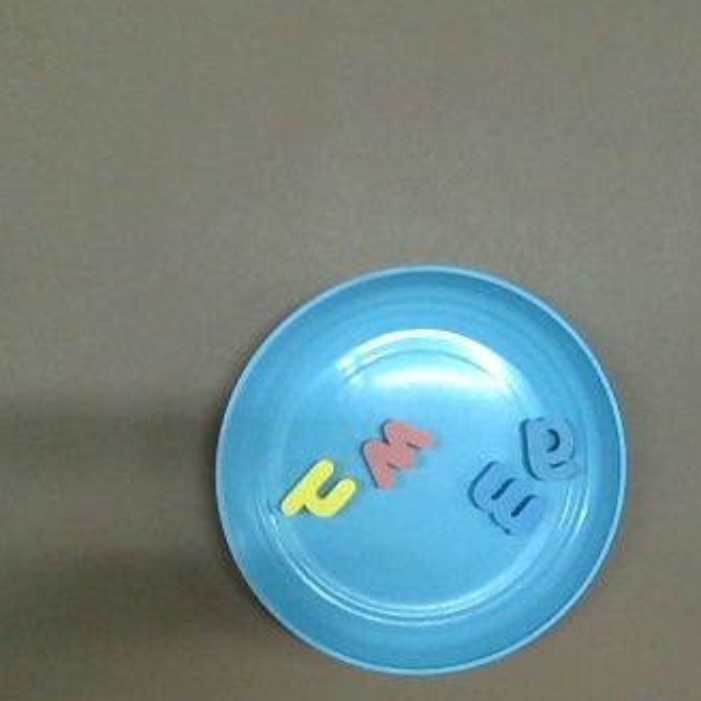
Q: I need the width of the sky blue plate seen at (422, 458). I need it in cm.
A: 19.6
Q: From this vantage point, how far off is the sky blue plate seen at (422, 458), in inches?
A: 16.3
